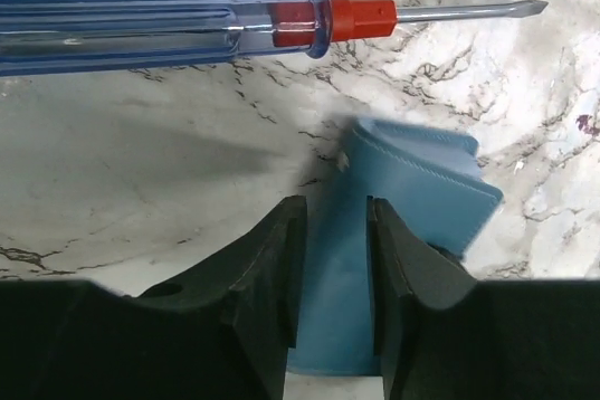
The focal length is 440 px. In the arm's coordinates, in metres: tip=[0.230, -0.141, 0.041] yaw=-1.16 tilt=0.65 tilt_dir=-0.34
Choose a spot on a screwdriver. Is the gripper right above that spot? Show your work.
Screwdriver: at (57, 29)
Spot straight below the gripper: (304, 172)
Offset right in the picture: about -0.067 m
Offset up in the picture: about 0.063 m
Picture right, in the arm's axes = (cos(yaw), sin(yaw)) = (cos(-1.16), sin(-1.16)) = (0.399, -0.917)
Picture up, in the arm's axes = (-sin(yaw), cos(yaw)) = (0.917, 0.399)
Move = offset right * picture right + offset up * picture up = -0.067 * (0.399, -0.917) + 0.063 * (0.917, 0.399) = (0.031, 0.087) m
New position = tip + move = (0.230, -0.141) + (0.031, 0.087) = (0.261, -0.054) m
Length of the move = sqrt(0.031^2 + 0.087^2) = 0.092 m
Lined up (within 0.02 m)? 0.092 >= 0.02, so no
